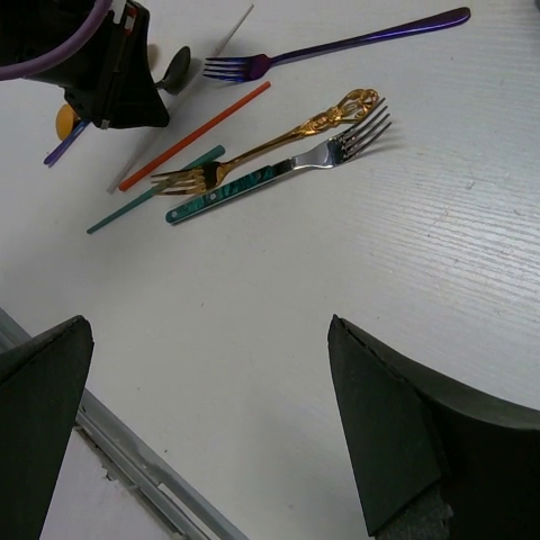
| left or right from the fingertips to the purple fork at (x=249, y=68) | right |
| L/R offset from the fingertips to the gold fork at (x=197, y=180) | left 2.4cm |
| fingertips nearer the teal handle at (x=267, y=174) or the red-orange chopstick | the teal handle |
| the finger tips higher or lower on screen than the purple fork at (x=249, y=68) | lower |
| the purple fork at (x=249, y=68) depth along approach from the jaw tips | 31.1cm |
